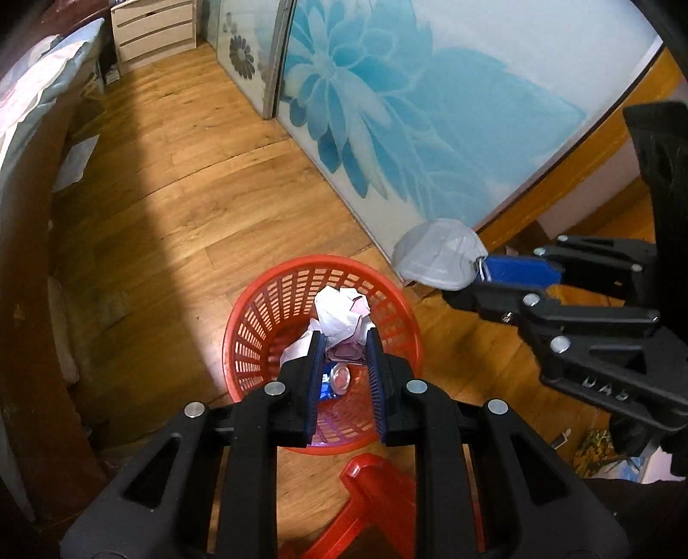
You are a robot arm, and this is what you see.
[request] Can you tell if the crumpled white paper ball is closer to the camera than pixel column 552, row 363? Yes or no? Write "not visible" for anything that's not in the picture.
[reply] No
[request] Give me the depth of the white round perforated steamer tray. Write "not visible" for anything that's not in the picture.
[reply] not visible
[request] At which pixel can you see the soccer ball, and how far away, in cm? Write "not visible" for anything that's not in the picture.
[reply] not visible
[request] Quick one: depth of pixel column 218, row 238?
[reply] I'd say 60.1 centimeters.
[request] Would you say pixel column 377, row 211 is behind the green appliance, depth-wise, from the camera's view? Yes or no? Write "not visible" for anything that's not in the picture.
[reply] not visible
